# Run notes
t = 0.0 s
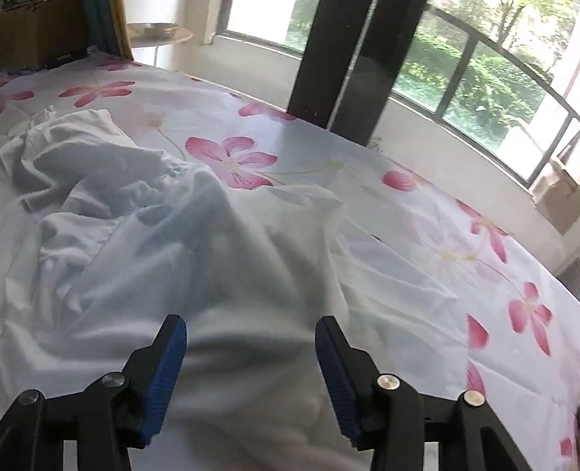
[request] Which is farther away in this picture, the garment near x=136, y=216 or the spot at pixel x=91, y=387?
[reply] The garment near x=136, y=216
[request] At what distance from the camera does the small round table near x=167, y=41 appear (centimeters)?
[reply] 82.4 centimeters
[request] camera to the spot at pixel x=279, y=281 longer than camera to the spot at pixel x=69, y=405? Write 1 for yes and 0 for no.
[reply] 1
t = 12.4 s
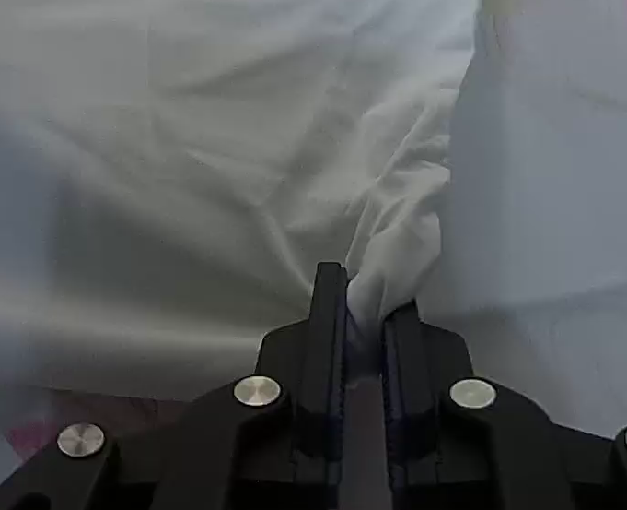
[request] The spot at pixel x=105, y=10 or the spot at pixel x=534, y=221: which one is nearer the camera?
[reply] The spot at pixel x=534, y=221
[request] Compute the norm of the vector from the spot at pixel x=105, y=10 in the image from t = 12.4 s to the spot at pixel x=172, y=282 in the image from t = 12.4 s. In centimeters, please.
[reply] 13.3 centimeters
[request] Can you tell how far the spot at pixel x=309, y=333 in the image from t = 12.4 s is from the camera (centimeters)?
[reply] 9.8 centimeters
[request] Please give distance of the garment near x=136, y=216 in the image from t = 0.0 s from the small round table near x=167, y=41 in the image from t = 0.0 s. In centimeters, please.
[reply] 97.9 centimeters
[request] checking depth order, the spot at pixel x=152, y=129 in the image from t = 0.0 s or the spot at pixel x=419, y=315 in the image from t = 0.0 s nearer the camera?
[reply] The spot at pixel x=419, y=315 in the image from t = 0.0 s
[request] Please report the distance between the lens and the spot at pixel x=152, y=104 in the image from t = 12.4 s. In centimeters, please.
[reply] 17.8 centimeters
